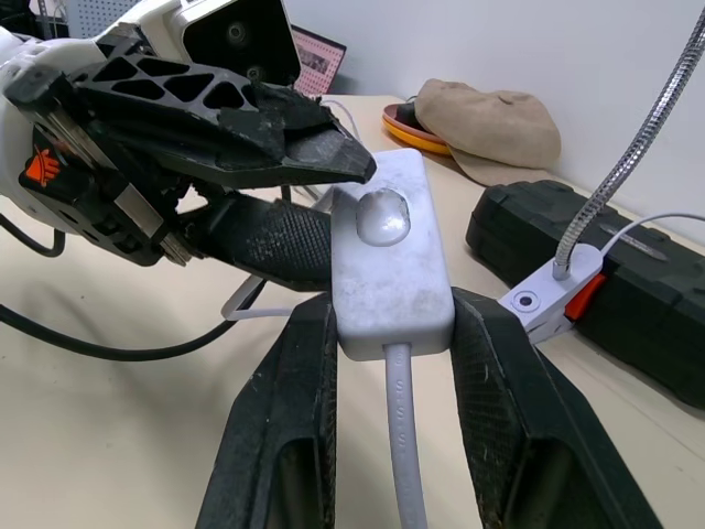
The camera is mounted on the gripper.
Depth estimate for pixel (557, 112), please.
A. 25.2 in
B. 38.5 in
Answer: A. 25.2 in
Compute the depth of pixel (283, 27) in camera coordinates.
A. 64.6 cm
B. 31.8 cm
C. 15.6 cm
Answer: C. 15.6 cm
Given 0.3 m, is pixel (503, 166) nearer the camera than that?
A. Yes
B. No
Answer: B. No
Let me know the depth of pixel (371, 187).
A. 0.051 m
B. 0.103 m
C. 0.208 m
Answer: B. 0.103 m
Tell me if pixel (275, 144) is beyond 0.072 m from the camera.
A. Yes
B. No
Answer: A. Yes
